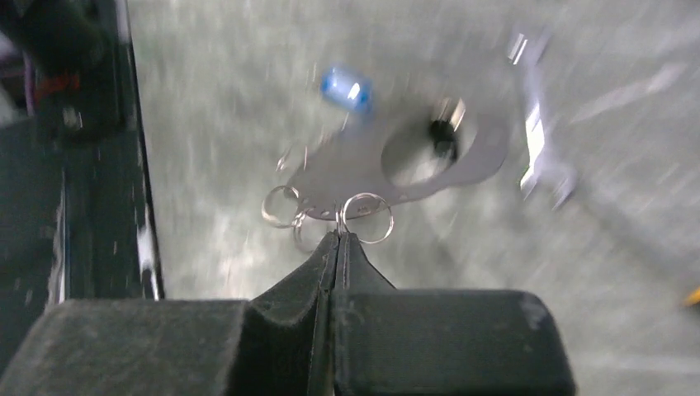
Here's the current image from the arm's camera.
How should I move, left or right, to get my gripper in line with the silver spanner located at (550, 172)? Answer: Right.
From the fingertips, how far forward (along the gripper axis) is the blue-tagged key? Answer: 18.8cm.
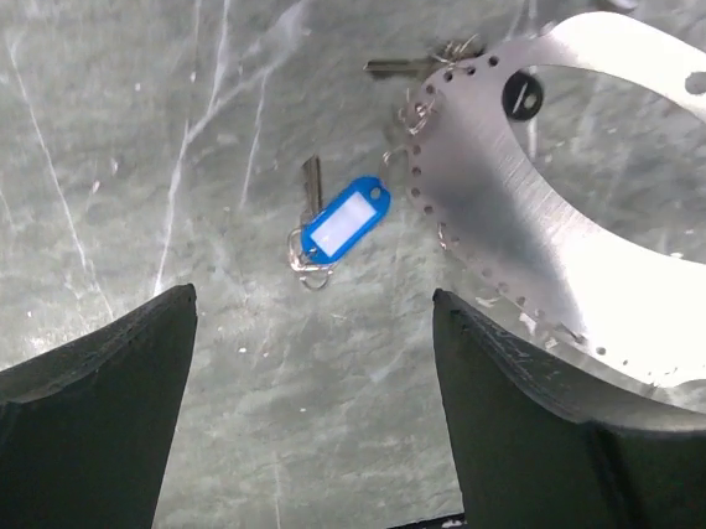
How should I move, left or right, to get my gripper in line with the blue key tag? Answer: Right.
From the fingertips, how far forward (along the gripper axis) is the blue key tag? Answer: 8.1cm.
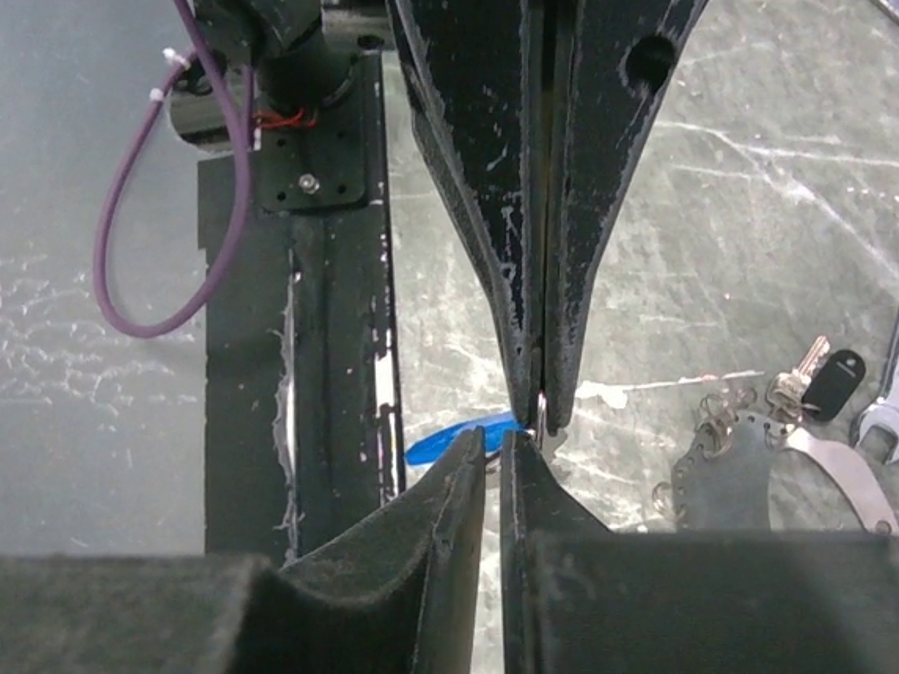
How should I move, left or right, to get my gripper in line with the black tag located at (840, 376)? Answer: Right.
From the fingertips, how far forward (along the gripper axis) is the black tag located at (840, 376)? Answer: 16.9cm.
